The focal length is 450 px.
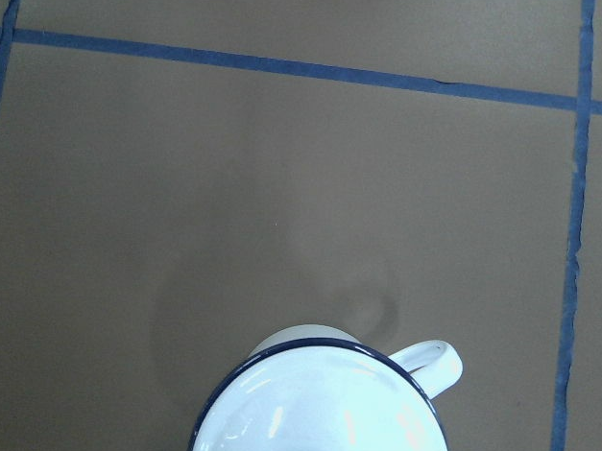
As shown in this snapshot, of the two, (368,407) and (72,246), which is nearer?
(368,407)

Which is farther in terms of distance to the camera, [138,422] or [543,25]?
[543,25]

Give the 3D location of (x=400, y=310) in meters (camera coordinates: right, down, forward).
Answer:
(0.064, 0.055, 0.288)

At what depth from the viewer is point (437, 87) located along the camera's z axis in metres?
0.30

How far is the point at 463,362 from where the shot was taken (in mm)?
285

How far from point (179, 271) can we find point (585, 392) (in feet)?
0.89

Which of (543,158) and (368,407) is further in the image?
(543,158)

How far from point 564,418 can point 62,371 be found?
0.32 m

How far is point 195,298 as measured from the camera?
0.29 metres

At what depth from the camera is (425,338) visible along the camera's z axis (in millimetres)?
286

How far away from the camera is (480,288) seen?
29.0 cm

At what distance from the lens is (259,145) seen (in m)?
0.30

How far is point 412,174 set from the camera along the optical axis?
296 mm

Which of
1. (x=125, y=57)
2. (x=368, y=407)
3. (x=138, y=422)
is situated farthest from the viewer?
(x=125, y=57)

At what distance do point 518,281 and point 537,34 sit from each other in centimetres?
17.1

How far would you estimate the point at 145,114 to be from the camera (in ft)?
0.98

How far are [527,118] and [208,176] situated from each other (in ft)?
0.71

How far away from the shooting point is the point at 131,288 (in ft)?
0.94

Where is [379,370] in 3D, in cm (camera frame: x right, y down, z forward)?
(3.2, 5.9, 18.0)

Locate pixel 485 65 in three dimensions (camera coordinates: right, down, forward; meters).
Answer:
(0.125, -0.109, 0.304)

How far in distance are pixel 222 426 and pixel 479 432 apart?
0.608 feet

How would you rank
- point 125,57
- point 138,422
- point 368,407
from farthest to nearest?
point 125,57, point 138,422, point 368,407

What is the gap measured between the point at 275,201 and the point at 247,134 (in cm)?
4.8
